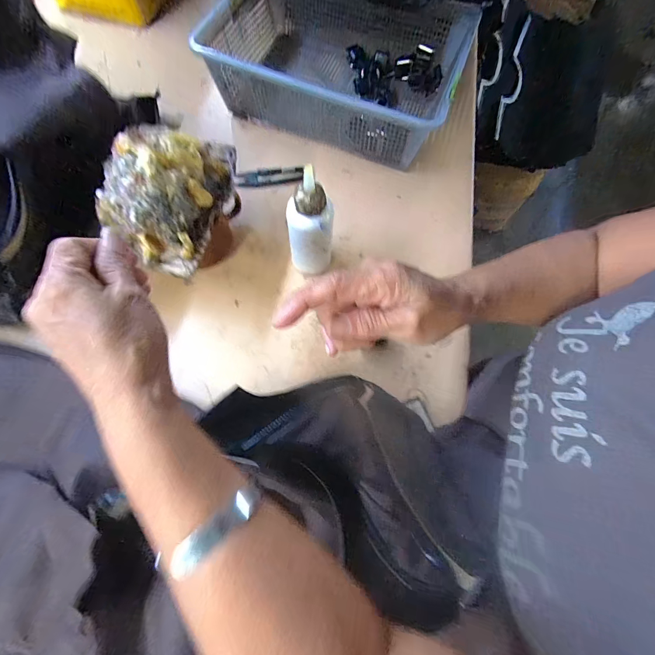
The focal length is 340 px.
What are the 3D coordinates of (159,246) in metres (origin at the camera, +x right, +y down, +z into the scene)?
(-0.152, -0.074, 0.307)

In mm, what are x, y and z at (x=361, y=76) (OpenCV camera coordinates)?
(49, -360, 484)

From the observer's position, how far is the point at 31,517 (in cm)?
29.3

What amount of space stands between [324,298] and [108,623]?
11.30 inches

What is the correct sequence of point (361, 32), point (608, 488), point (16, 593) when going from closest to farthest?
point (608, 488), point (16, 593), point (361, 32)

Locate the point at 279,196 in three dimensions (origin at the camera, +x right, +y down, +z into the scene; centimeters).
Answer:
(-6.1, -16.7, 43.1)

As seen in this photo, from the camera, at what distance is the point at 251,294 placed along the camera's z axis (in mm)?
391

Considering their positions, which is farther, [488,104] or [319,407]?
[488,104]

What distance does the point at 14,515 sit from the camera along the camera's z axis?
29.9 cm

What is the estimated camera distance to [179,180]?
300 mm

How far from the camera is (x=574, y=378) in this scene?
0.673 feet

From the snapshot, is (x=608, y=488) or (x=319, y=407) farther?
(x=319, y=407)

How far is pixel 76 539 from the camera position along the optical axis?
0.258 m

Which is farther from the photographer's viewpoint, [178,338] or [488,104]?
[488,104]

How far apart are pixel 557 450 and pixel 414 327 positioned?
0.357ft

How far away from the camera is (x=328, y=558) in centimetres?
18.4

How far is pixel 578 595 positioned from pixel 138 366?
23.9 cm

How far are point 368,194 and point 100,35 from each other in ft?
1.596

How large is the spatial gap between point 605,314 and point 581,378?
1.90 inches

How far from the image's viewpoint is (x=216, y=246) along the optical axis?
39.7 centimetres

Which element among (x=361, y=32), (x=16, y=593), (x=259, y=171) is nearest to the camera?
(x=16, y=593)

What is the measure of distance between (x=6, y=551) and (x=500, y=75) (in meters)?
1.355

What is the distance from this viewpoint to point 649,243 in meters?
0.236
